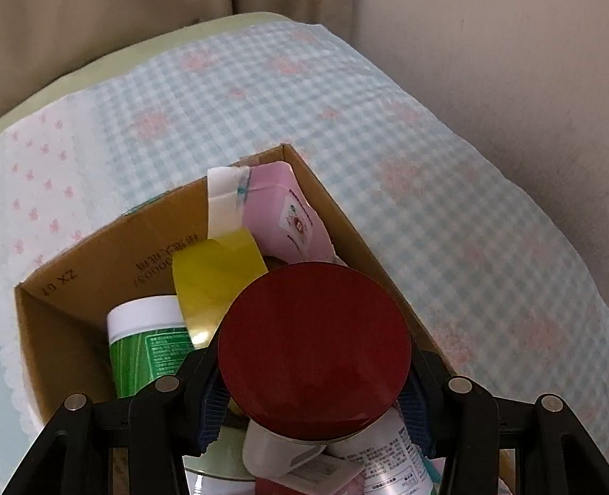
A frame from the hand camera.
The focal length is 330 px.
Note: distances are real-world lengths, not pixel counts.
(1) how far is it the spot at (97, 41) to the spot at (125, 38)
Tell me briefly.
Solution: About 53 millimetres apart.
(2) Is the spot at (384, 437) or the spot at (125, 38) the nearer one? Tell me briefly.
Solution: Pretty sure it's the spot at (384, 437).
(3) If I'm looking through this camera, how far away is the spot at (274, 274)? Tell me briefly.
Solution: Close to 97 millimetres.
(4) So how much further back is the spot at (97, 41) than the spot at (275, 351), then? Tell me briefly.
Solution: 289 millimetres.
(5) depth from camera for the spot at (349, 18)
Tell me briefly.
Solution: 539 millimetres or so.
